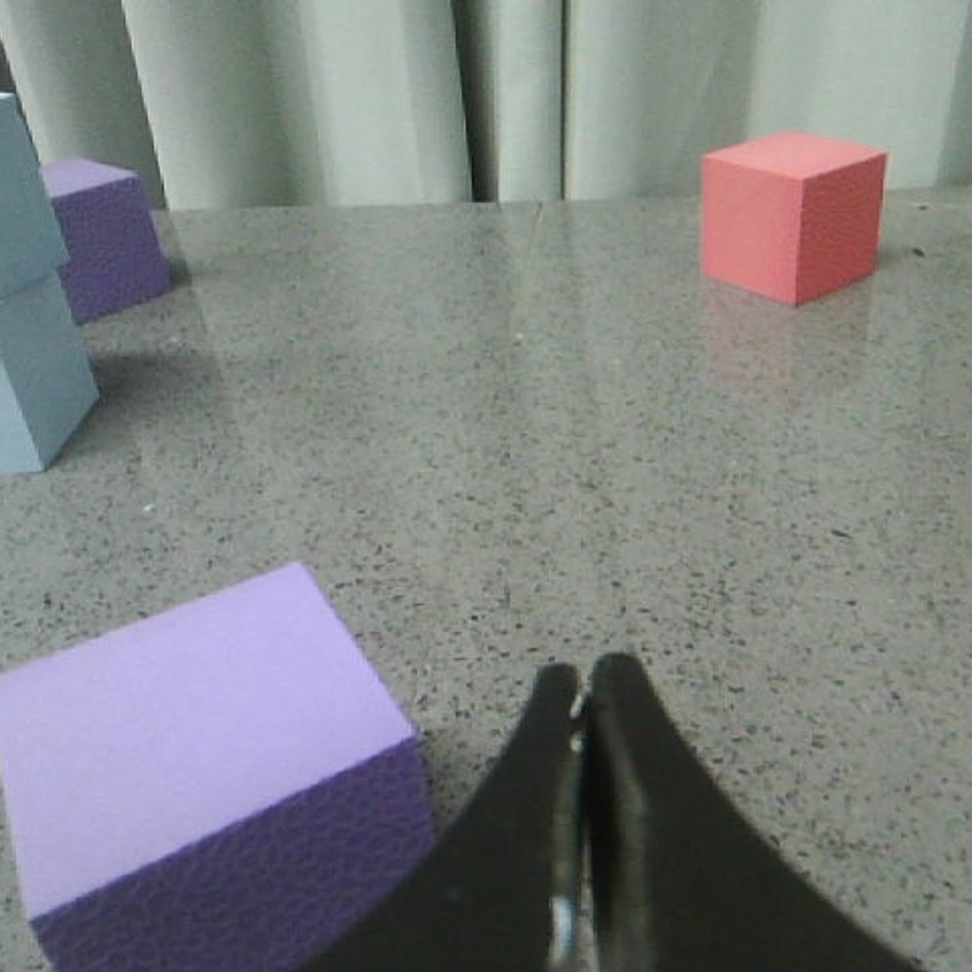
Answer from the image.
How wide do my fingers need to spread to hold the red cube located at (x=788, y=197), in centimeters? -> That'd be about 8.4 centimeters.
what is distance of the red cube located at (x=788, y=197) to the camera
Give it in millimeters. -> Approximately 447 millimeters.
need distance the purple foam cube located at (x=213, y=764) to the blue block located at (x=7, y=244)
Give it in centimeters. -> Approximately 26.1 centimeters.
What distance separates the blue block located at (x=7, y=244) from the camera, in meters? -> I'd say 0.348 meters.
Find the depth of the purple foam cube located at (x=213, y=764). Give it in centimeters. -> Its depth is about 16.7 centimeters.
